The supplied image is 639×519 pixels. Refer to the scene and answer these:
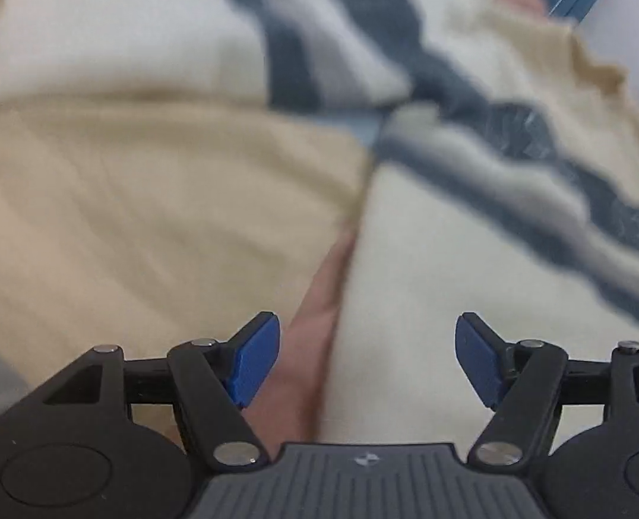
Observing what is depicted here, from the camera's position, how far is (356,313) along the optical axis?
20.4 cm

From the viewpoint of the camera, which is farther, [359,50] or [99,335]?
[359,50]

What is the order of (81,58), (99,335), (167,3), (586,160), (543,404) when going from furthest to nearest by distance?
(586,160), (167,3), (81,58), (99,335), (543,404)

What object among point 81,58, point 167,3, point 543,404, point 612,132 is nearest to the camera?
point 543,404

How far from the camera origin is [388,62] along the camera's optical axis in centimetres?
30.7

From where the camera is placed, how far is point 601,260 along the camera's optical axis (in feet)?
1.054

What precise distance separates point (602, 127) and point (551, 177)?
0.220m

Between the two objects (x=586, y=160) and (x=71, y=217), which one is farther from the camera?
(x=586, y=160)

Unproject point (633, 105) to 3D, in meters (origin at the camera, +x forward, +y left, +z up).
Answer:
(0.446, -0.399, 0.190)

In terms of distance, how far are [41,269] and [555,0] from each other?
136.2cm

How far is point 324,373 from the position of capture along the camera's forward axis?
0.645 feet

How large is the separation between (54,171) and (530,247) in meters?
0.289

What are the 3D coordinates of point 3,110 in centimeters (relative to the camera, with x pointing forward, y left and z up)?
(19.7, 18.2, 7.7)

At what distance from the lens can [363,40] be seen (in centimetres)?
31.8

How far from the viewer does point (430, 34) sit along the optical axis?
372mm

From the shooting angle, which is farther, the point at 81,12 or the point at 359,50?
the point at 359,50

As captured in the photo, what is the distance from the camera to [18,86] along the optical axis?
20.8 cm

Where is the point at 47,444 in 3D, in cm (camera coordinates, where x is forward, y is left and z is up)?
(6.0, 4.6, -3.2)

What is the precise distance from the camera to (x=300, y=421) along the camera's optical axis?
7.35 inches

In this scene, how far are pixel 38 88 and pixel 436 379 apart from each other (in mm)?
270

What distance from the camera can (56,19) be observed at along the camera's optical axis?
23.0cm

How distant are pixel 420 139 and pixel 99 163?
0.197 m

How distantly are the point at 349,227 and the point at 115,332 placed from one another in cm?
13.3
